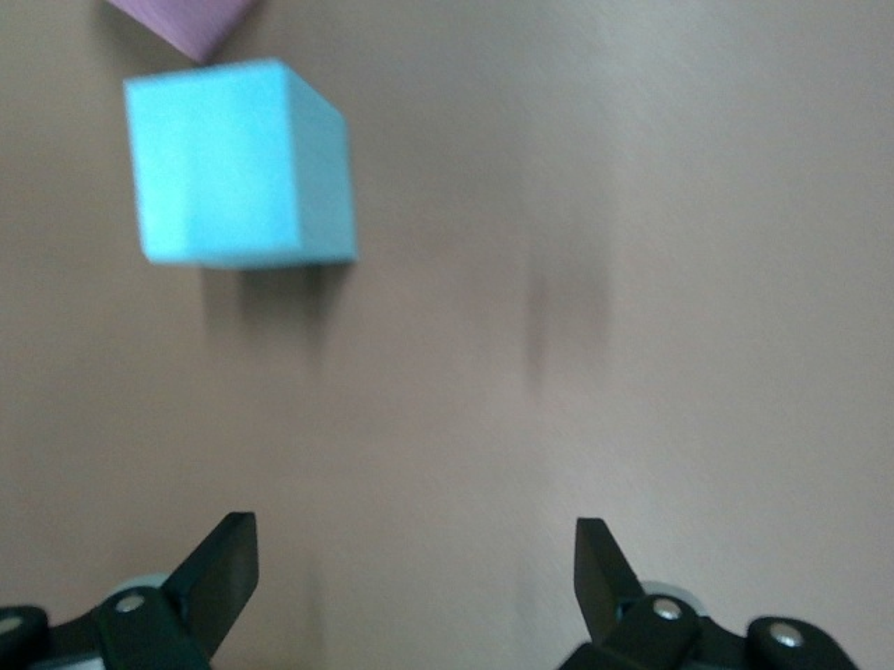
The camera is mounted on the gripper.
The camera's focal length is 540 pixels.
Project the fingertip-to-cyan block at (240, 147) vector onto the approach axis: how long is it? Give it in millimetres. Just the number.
29
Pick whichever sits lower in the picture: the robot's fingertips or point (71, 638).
point (71, 638)
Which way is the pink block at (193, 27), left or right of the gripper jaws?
left
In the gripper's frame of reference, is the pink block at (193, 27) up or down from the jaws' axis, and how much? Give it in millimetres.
up by 187
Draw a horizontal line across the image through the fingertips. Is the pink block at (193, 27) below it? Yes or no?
no
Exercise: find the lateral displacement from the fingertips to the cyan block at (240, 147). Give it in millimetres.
left by 61
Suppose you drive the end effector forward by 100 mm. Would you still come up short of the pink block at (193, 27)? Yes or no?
no
